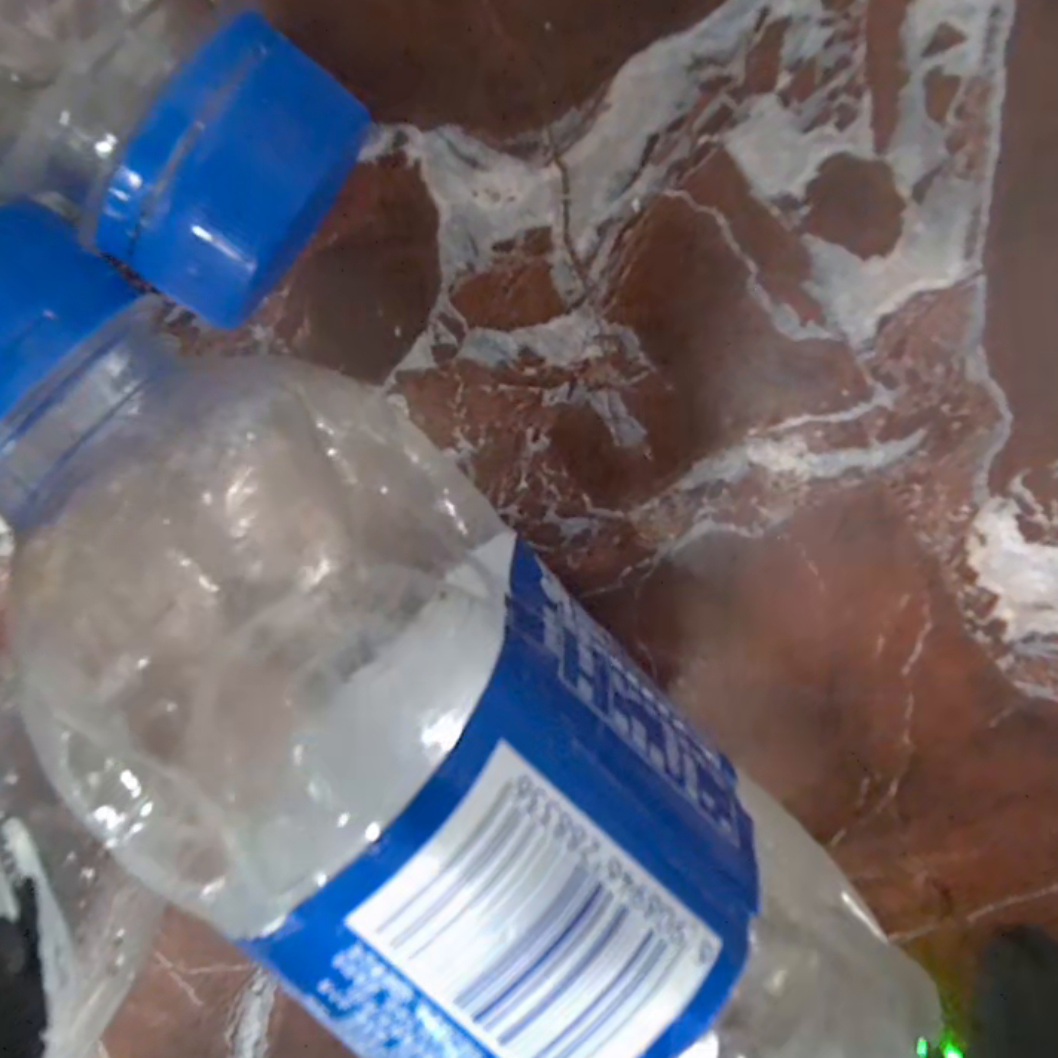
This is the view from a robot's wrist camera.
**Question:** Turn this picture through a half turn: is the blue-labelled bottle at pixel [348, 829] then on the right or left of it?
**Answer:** Right

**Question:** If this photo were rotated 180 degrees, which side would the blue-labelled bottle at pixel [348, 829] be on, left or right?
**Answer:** Right

